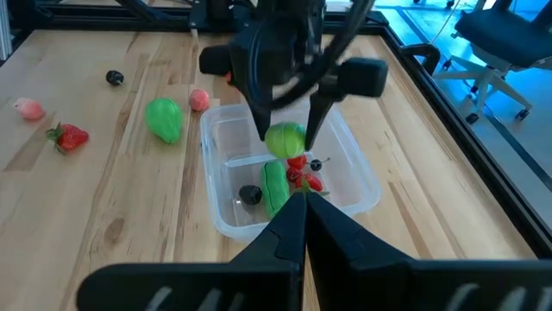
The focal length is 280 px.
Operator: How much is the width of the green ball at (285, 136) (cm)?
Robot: About 4.6 centimetres, judging by the image.
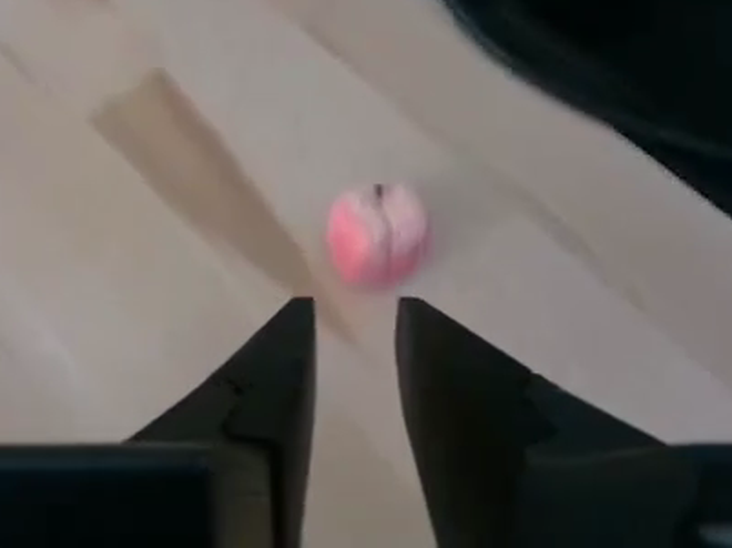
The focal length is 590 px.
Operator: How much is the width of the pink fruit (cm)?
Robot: About 3.0 centimetres, judging by the image.
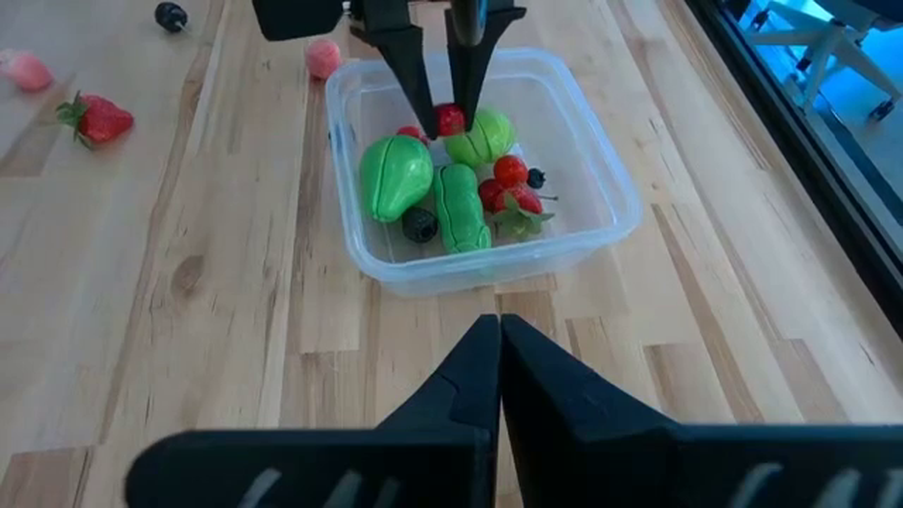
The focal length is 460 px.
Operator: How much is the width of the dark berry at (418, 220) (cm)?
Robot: About 2.5 centimetres, judging by the image.
